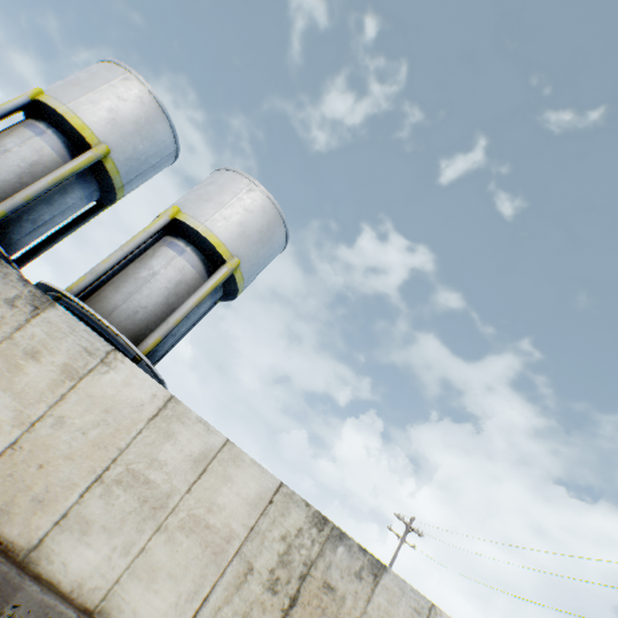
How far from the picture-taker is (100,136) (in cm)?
1517

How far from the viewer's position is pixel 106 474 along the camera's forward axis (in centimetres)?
663

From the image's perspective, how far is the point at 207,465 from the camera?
715 centimetres

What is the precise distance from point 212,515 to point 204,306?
383 inches

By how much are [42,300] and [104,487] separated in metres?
3.13

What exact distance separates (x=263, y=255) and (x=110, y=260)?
5328 millimetres

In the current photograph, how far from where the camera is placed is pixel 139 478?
6754 mm

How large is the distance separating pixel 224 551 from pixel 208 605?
73cm

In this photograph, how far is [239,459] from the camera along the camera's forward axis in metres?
7.35

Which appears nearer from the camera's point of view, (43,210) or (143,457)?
(143,457)

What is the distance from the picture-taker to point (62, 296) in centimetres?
1299

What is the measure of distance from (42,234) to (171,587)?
43.6 ft

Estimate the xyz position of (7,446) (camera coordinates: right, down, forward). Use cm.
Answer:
(-430, 198, 635)

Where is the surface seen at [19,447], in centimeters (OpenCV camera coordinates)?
(-416, 201, 639)

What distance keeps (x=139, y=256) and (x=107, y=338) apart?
3.08 meters

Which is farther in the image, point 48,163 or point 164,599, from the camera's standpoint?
point 48,163

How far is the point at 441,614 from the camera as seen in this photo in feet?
24.9

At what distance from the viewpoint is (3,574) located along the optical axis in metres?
5.81

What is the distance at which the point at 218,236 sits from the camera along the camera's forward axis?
15.1 metres

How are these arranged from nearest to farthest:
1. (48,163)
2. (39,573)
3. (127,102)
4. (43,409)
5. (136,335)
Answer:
(39,573)
(43,409)
(136,335)
(48,163)
(127,102)

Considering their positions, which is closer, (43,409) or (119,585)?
(119,585)

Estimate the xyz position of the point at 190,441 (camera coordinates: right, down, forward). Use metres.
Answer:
(-1.96, 2.21, 7.19)

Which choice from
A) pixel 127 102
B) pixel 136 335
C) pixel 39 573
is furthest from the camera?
pixel 127 102
